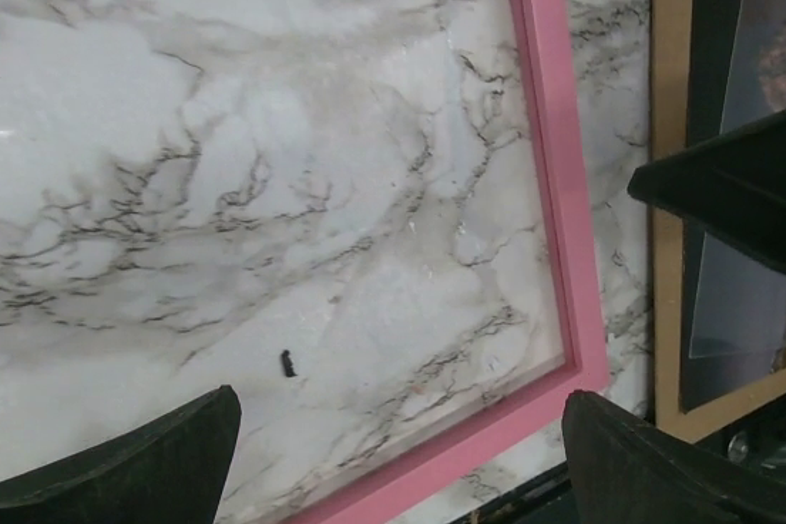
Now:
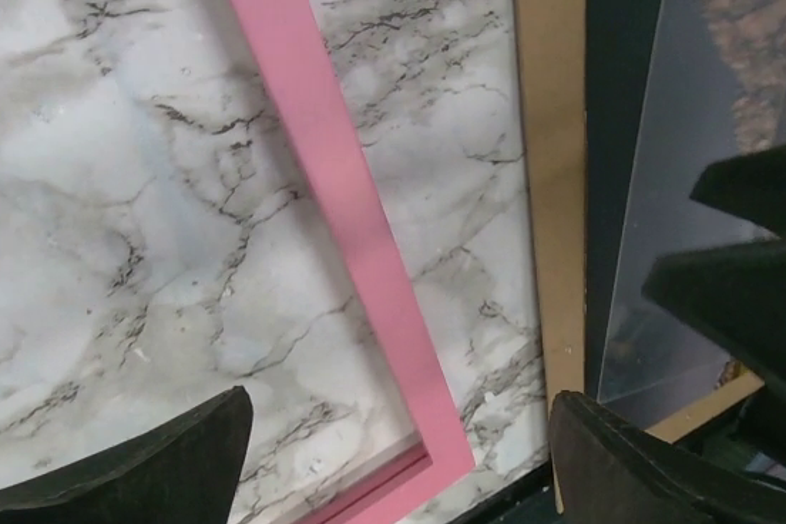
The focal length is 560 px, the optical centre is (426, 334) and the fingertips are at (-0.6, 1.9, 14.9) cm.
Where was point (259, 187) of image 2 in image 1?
[502, 123]
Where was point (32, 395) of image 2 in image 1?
[346, 239]
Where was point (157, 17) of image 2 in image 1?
[472, 4]
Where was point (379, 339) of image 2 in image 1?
[561, 257]
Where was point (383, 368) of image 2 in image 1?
[550, 287]
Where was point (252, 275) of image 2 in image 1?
[486, 186]
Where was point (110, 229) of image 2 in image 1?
[419, 129]
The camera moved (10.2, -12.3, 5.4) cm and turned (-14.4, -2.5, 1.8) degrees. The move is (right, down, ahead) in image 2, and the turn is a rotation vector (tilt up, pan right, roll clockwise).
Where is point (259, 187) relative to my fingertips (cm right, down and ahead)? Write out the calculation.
Same point in image 1: (502, 123)
Lens distortion: small
Corrected for the turn = (502, 123) rotated by (14.4, 2.5, -1.8) degrees = (530, -64)
Shift in x = 530 - 259 = 271 px
Pixels from centre = 530 - 426 = 104 px
Depth = (focal length · move right - pixels from centre · move ahead) / shift = (560 · 10.2 - 104 · 5.4) / 271 = (5712 - 561.6) / 271 = 5150.4 / 271 = 19.0 cm
Right of the camera = (x - centre x) · depth / focal length = (259 - 426) · 19.0 / 560 = -5.7 cm
Down from the camera = (y - centre y) · depth / focal length = (187 - 334) · 19.0 / 560 = -5.0 cm
Offset = (right, down, depth) - fingertips = (-5.7, -5.0, 19.0) - (-0.6, 1.9, 14.9) = (-5.1, -6.9, 4.1) cm
Is that point where the fingertips would close? no
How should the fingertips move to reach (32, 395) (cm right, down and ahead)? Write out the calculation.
Same point in image 1: (346, 239)
Lens distortion: small
Corrected for the turn = (346, 239) rotated by (14.4, 2.5, -1.8) degrees = (360, 88)
Shift in x = 360 - 32 = 328 px
Pixels from centre = 360 - 426 = -66 px
Depth = (focal length · move right - pixels from centre · move ahead) / shift = (560 · 10.2 - (-66) · 5.4) / 328 = (5712 - (-356.4)) / 328 = 6068.4 / 328 = 18.5 cm
Right of the camera ≈ -13.2 cm
Down from the camera ≈ 2.0 cm
Offset = (right, down, depth) - fingertips = (-13.2, 2.0, 18.5) - (-0.6, 1.9, 14.9) = (-12.6, 0.1, 3.6) cm
Is that point where the fingertips would close? no
